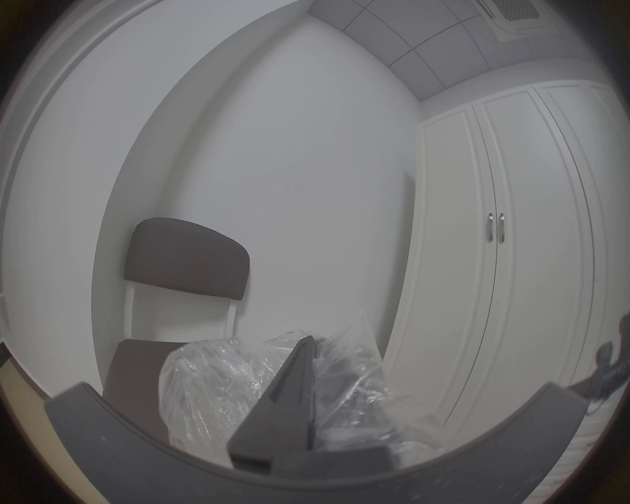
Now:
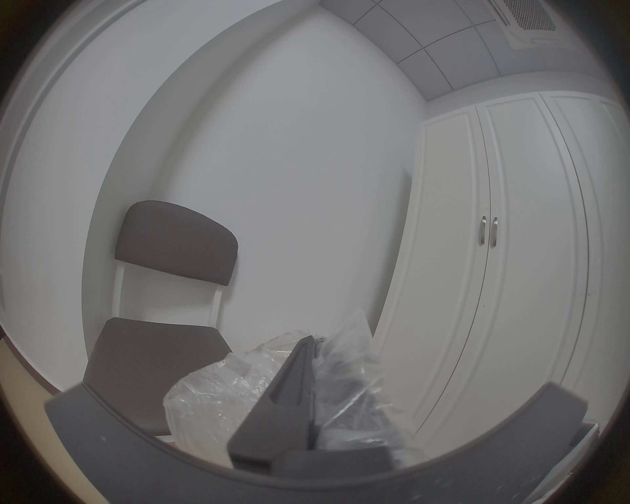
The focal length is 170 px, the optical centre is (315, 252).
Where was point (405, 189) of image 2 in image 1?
[407, 191]
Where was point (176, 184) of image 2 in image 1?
[183, 200]
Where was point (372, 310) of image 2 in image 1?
[384, 315]
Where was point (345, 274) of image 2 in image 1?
[356, 281]
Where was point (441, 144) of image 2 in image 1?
[441, 144]
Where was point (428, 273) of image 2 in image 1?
[440, 273]
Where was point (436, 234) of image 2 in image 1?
[445, 234]
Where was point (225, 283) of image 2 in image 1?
[239, 298]
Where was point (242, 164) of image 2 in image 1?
[248, 177]
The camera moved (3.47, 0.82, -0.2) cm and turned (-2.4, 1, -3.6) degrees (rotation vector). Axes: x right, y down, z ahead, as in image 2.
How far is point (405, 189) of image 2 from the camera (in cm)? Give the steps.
Match in image 1: (407, 191)
Lens distortion: too large to triangulate
Estimated depth ≈ 110.5 cm
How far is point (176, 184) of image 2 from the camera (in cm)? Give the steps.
Match in image 1: (183, 200)
Lens distortion: too large to triangulate
Estimated depth ≈ 47.6 cm
